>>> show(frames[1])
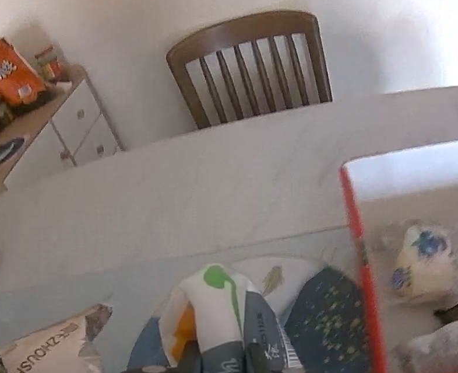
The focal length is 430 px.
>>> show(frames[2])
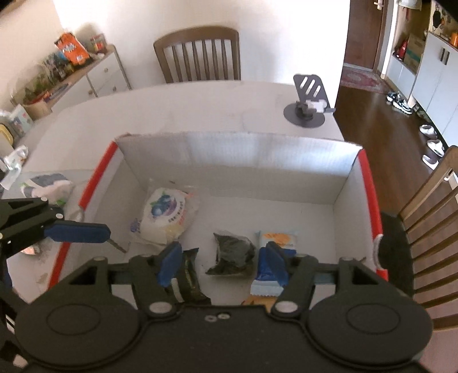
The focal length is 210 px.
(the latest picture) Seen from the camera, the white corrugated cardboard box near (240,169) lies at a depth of 24.0 cm.
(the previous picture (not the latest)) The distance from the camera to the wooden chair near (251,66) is 129.7 cm.
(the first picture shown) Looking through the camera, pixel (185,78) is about 127.3 cm away.
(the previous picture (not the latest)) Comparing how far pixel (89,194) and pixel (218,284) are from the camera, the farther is pixel (89,194).
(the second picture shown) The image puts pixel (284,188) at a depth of 25.3 cm.
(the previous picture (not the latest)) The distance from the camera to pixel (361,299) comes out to 37.6 cm.
